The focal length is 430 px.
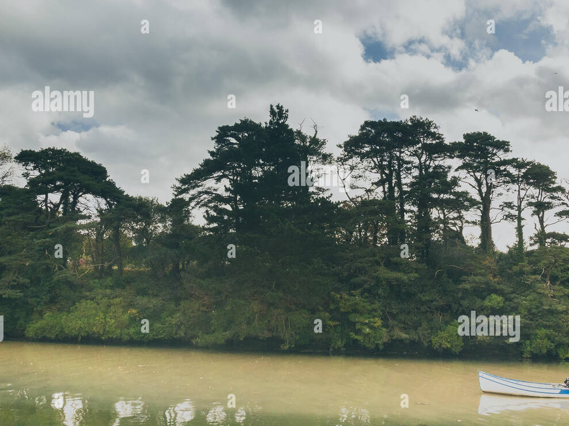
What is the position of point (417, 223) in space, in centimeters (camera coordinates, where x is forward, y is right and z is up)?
(2953, 929, -70)

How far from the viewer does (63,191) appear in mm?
35636

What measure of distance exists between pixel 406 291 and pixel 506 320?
6.34 m

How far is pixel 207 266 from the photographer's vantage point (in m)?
30.0

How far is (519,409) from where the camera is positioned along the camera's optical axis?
569 inches

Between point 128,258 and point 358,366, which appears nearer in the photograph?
point 358,366

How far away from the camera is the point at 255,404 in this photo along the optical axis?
48.2 feet

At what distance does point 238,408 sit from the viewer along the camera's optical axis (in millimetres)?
14270

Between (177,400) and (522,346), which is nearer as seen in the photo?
(177,400)

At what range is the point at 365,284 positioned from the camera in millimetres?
28224

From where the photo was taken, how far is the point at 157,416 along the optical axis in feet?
42.9

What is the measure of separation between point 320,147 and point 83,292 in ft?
67.6

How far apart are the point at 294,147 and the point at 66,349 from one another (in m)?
20.0

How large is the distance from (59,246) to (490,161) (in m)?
32.7

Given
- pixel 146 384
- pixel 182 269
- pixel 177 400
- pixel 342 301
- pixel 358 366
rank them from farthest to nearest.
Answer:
pixel 182 269 → pixel 342 301 → pixel 358 366 → pixel 146 384 → pixel 177 400

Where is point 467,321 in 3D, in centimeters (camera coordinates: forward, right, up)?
(2668, 1160, -687)

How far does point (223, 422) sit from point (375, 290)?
17.7m

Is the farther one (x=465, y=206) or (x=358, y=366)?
(x=465, y=206)

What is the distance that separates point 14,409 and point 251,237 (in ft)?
52.2

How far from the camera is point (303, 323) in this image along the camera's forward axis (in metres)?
27.1

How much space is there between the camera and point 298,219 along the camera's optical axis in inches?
1147

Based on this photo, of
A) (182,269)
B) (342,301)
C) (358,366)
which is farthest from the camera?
(182,269)

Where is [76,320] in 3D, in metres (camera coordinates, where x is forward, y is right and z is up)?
(30.97, -14.09, -7.36)
